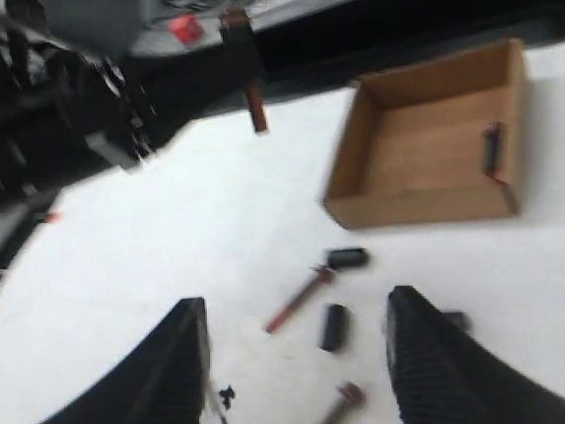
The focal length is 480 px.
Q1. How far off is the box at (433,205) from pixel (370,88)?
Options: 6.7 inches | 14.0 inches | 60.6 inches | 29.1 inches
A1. 6.7 inches

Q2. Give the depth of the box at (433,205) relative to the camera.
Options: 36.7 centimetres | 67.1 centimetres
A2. 36.7 centimetres

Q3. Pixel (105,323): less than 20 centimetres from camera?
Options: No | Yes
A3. No

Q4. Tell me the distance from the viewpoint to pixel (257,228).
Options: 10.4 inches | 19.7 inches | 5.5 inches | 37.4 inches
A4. 19.7 inches

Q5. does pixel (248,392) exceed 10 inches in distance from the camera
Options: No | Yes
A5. Yes

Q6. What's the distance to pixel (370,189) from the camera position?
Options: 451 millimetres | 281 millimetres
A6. 451 millimetres

